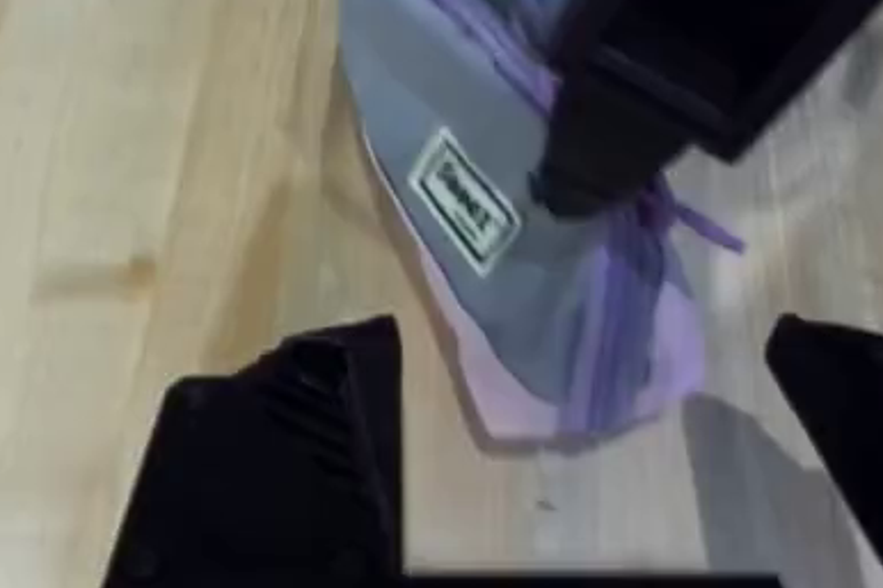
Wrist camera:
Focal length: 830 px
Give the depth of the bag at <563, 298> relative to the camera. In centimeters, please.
That's 21.9 cm.
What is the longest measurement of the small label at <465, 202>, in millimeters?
Maybe 37 mm.
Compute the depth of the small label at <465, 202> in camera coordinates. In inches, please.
It's roughly 9.0 in from the lens.
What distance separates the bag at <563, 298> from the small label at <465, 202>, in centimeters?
About 3.7 cm, straight-line.
